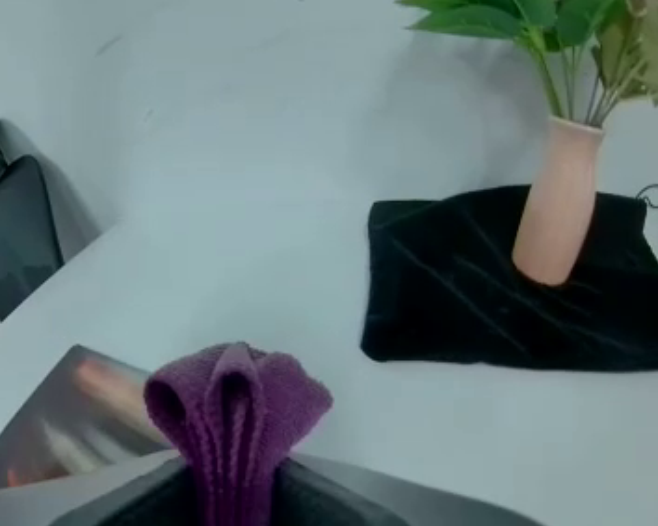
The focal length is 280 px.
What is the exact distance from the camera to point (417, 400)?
164mm

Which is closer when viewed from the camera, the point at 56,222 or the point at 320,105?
the point at 320,105

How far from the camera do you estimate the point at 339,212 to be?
37.1cm

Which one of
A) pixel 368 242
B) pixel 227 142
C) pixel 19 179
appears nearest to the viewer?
pixel 368 242

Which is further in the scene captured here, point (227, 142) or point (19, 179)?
point (19, 179)

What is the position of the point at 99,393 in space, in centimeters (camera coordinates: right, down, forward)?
(-18.1, 10.3, 15.9)

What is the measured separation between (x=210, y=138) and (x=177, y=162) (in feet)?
0.273

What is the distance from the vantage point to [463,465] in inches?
5.14

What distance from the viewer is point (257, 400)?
0.080m

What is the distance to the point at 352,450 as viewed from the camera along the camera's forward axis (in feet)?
0.457

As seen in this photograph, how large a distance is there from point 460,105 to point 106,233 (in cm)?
61.7

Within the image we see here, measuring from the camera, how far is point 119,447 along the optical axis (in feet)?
0.410

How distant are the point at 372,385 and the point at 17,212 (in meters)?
0.881

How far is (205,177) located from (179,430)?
42.0 centimetres

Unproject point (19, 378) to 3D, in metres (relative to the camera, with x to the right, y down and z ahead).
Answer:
(-0.330, 0.117, 0.166)

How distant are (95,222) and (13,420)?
575 millimetres

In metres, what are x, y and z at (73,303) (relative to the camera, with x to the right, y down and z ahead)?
(-0.337, 0.044, 0.271)

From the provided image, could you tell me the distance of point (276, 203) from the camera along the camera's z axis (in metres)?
0.418

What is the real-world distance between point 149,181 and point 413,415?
0.527 metres

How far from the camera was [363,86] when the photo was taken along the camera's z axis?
0.989 feet

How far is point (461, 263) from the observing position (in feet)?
0.795

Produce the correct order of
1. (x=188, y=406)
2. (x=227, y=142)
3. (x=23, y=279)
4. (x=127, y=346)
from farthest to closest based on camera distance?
(x=23, y=279) > (x=227, y=142) > (x=127, y=346) > (x=188, y=406)

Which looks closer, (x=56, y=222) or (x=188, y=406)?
(x=188, y=406)
